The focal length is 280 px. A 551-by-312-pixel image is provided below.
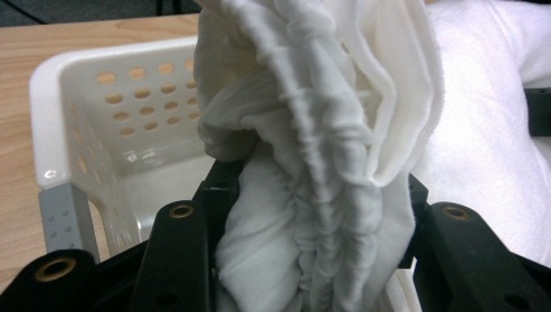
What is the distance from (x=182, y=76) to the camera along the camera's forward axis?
6.47 inches

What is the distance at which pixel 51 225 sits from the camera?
96mm

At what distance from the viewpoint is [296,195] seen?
0.07 meters

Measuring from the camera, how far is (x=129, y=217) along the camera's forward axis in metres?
0.17

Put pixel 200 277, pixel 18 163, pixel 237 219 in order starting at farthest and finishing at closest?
1. pixel 18 163
2. pixel 237 219
3. pixel 200 277

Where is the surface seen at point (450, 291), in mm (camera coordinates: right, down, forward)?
(34, 26, 54)

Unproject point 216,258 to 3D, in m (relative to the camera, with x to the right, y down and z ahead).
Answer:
(-0.014, 0.025, 0.068)

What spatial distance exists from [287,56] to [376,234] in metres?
0.04

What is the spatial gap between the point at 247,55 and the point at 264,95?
1.2 cm

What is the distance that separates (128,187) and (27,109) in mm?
96

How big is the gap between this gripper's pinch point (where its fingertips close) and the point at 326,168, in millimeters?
52

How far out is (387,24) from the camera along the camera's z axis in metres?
0.06

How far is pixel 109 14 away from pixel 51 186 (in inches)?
48.84

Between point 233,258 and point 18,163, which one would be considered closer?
point 233,258

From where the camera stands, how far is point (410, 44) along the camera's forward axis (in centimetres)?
6.2

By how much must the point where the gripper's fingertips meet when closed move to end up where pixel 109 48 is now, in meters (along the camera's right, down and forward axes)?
(-0.092, -0.059, 0.025)

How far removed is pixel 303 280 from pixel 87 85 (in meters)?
0.14

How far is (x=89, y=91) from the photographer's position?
14.5 centimetres

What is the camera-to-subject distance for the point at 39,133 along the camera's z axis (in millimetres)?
110

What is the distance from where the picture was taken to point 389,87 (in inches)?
2.36

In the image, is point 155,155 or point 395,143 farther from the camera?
point 155,155

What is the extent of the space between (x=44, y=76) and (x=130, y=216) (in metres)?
0.09

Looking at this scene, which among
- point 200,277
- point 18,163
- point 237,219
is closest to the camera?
point 200,277

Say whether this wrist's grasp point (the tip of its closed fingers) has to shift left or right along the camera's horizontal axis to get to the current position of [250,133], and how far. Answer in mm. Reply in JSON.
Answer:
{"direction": "left", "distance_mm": 18}

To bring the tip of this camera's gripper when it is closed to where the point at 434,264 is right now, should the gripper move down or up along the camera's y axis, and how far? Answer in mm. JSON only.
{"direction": "down", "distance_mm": 18}

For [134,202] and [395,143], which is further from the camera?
[134,202]

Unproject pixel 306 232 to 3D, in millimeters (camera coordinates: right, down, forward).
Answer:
(8, 19, 69)
